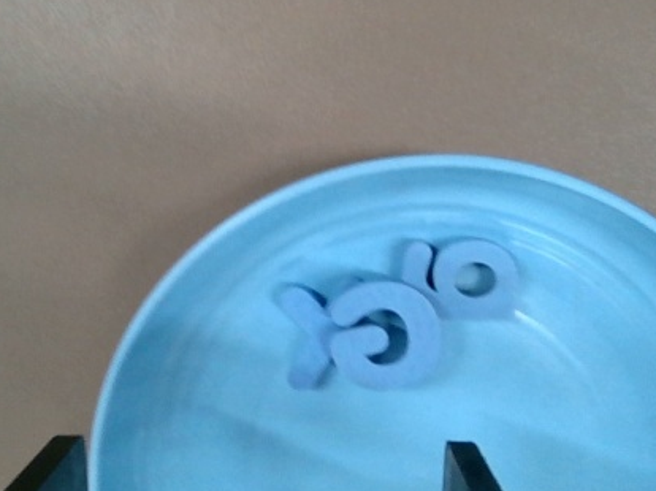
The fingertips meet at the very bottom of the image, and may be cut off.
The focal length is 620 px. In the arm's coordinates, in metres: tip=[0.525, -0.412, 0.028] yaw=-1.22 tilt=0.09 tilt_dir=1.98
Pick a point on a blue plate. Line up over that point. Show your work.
Blue plate: at (628, 406)
Spot straight below the gripper: (279, 429)
Offset right in the image ≈ 0.102 m
Offset up in the image ≈ 0.011 m
Image right, in the arm's axes = (cos(yaw), sin(yaw)) = (cos(-1.22), sin(-1.22)) = (0.344, -0.939)
Image up, in the arm's axes = (-sin(yaw), cos(yaw)) = (0.939, 0.344)
Move = offset right × image right + offset up × image up = 0.102 × (0.344, -0.939) + 0.011 × (0.939, 0.344) = (0.045, -0.092) m
Target = tip + move = (0.525, -0.412) + (0.045, -0.092) = (0.570, -0.504) m
Distance to move = √(0.045² + (-0.092)²) = 0.102 m
Lined up before the move (within 0.02 m)? 0.102 ≥ 0.02, so no
